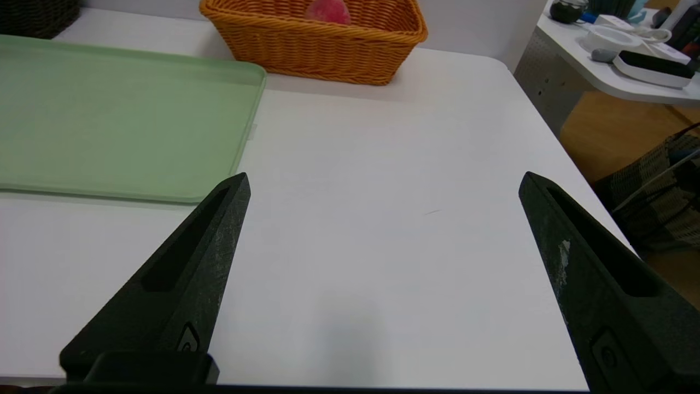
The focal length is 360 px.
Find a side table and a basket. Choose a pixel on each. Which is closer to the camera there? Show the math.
Side table: at (618, 82), depth ~ 64.8 cm
Basket: at (328, 50), depth ~ 46.9 cm
Compare the depths: 46.9 < 64.8
Answer: basket
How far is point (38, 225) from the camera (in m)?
0.287
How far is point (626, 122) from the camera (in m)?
2.100
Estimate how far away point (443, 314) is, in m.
0.277
